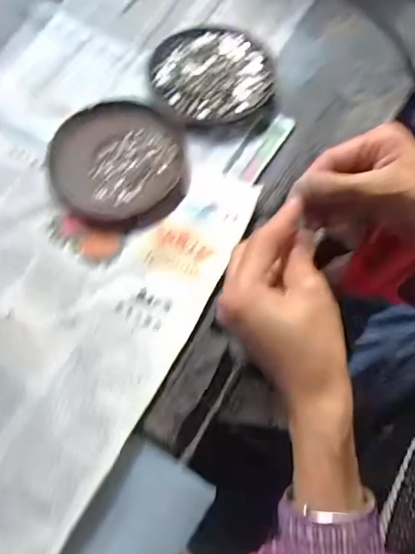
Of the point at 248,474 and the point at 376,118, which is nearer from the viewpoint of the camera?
the point at 376,118

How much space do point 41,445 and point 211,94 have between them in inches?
11.93

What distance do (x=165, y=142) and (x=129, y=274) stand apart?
0.118m

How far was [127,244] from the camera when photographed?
1.127 feet

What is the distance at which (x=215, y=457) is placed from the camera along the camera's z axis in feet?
1.565

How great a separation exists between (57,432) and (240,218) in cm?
20.3

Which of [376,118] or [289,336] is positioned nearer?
[289,336]

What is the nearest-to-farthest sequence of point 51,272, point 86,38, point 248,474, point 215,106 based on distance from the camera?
point 51,272 < point 215,106 < point 86,38 < point 248,474

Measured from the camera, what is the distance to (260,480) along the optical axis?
480 millimetres

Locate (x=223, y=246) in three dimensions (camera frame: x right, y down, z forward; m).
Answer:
(0.012, -0.023, 0.335)

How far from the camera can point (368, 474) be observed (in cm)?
35.9

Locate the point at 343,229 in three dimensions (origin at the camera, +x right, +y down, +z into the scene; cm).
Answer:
(9.2, -3.2, 29.6)

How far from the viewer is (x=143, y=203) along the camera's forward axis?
0.346 meters

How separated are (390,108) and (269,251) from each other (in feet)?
0.722

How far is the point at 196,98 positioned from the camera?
37.4 cm

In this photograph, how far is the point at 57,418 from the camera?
30.0 centimetres

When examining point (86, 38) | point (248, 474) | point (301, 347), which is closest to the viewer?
point (301, 347)

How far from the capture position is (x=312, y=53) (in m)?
0.403

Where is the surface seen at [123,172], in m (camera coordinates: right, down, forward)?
(-0.070, -0.087, 0.364)

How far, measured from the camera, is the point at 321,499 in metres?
0.223

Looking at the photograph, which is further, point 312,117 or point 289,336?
point 312,117

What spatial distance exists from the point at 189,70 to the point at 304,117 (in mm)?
108

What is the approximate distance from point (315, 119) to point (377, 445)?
28.4 centimetres
